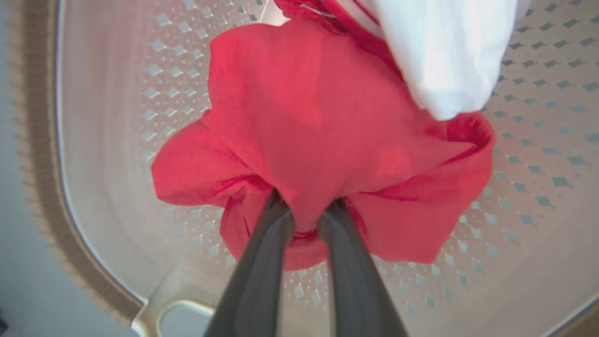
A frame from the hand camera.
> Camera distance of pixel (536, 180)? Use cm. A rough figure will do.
14 centimetres.
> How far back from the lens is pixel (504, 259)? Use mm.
134 millimetres.
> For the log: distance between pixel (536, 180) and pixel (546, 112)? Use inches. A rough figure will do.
2 inches.
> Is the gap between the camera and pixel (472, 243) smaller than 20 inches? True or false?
True.
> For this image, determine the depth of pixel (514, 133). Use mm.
160 millimetres.
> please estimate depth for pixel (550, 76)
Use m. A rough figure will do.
0.15 metres.
